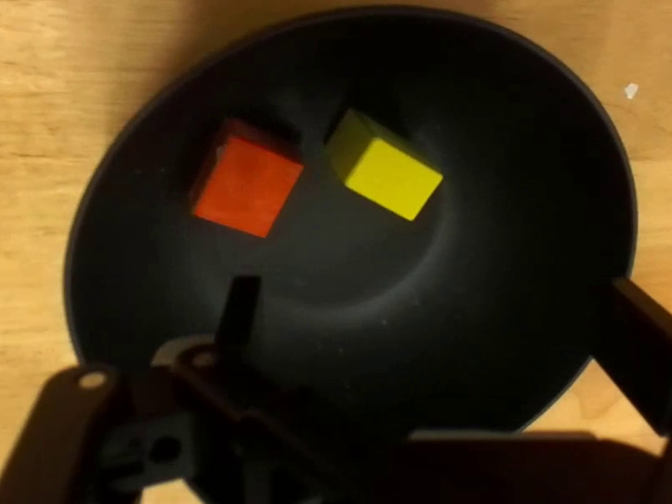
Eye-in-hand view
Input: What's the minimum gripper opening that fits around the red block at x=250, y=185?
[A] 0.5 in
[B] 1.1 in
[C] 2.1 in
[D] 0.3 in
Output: B
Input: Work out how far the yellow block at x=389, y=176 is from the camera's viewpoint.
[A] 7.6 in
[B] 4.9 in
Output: A
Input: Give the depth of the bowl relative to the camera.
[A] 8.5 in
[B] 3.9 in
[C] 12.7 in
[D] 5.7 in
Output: A
